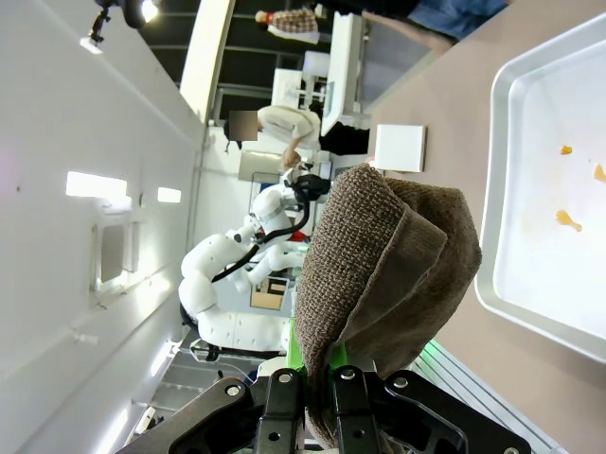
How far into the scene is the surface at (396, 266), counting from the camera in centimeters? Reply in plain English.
It's 11.0 centimetres away.
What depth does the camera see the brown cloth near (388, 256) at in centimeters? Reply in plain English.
Roughly 10.8 centimetres.
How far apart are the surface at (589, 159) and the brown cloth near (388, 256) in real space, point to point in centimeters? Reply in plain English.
They're about 34.3 centimetres apart.
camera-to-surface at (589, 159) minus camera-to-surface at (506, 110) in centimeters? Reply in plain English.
About -13.9 centimetres.
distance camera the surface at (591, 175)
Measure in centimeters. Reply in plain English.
26.7 centimetres, roughly.
